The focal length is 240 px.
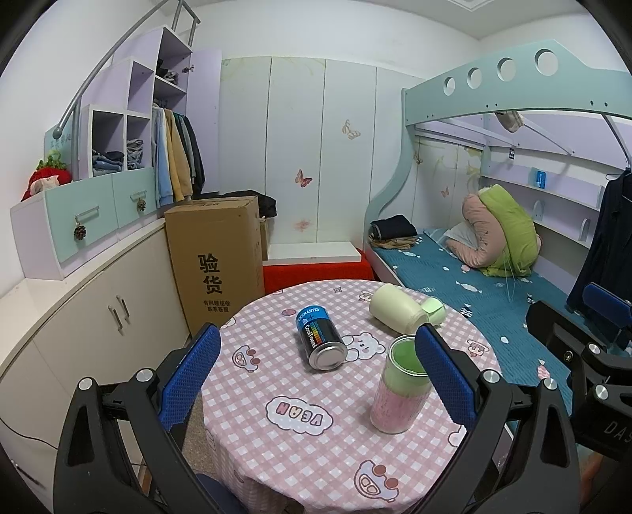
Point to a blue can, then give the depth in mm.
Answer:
(319,337), 368 mm

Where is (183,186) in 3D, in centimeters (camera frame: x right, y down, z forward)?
(-74.9, -40.2, 118.9)

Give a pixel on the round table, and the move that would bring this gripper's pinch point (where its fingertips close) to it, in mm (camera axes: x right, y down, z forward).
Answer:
(276, 435), offset (-53, 203, 130)

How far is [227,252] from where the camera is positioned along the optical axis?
3.660ft

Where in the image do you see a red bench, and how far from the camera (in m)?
(316,272), 1.577 m

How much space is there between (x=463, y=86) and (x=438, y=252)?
116.0 centimetres

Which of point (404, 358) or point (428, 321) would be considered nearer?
point (404, 358)

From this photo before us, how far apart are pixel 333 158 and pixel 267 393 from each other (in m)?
1.664

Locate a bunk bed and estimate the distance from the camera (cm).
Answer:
[474, 276], 128.4 cm

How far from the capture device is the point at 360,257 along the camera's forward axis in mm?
1658

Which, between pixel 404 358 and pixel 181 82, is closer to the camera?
pixel 404 358

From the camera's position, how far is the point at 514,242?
3.859 ft

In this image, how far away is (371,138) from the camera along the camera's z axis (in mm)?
1656

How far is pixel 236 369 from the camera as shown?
370 millimetres

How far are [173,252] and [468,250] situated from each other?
180.7 centimetres

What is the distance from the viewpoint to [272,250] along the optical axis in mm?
1740

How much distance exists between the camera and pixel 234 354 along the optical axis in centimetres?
40.4

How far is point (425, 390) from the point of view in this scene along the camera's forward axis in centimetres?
22.0

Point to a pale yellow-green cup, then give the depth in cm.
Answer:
[397,315], 44.1 cm

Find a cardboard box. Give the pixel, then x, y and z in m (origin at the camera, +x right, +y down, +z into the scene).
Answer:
[215, 257], at (-0.488, 0.000, 1.118)

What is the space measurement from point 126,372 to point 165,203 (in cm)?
86.4

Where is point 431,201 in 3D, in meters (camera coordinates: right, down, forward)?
(0.987, -0.479, 1.887)

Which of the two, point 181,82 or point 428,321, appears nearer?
point 428,321
